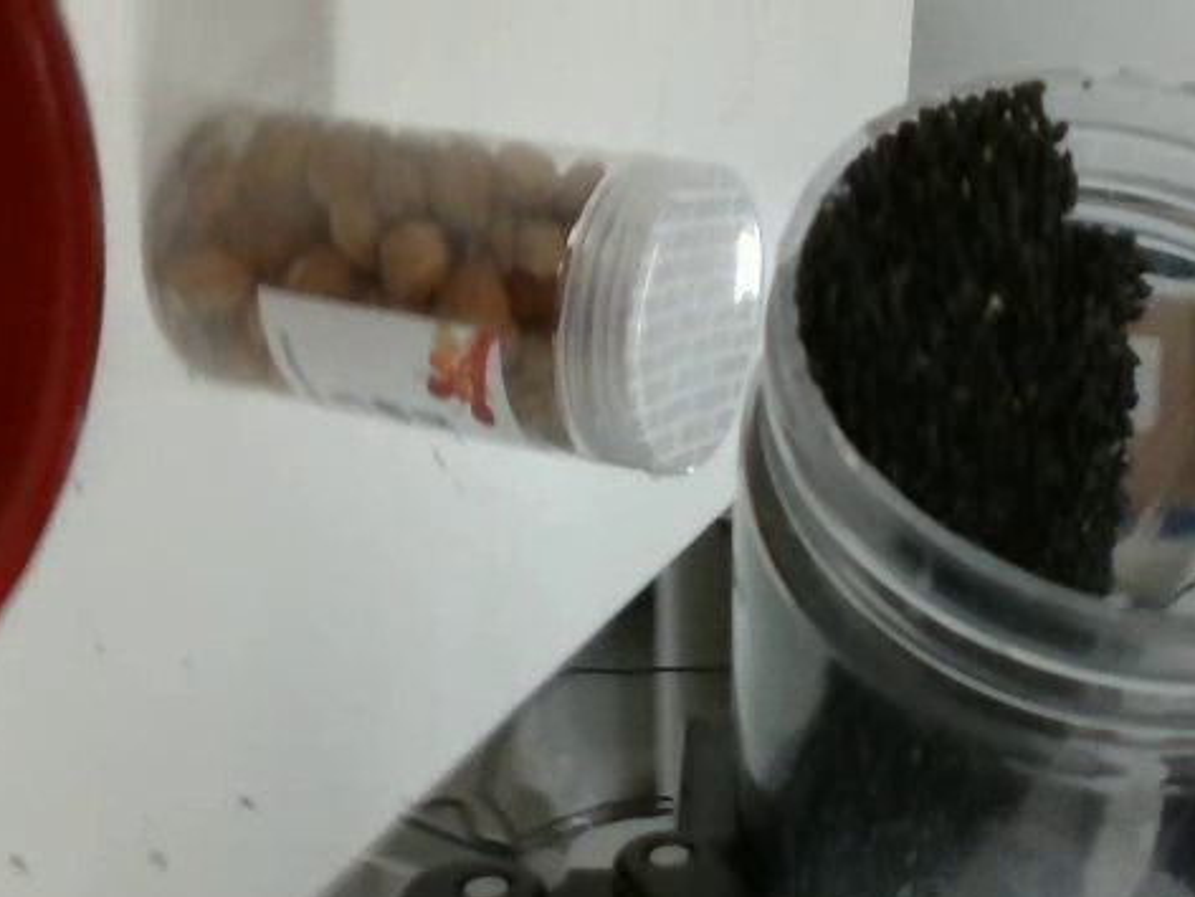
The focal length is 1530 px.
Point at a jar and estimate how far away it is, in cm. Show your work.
Pixel: (502, 290)
Endpoints: (431, 424), (474, 139)
Apparent span = √((474 − 431)² + (424 − 139)²) = 288 px
Physical span ≈ 6.0 cm
Depth = focal length × physical span / apparent span = 1530 × 6.0 / 288 = 31.9 cm
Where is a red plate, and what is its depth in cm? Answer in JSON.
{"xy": [1, 201], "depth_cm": 24.0}
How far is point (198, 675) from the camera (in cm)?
37.9
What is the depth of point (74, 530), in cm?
33.5
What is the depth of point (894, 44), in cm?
74.3
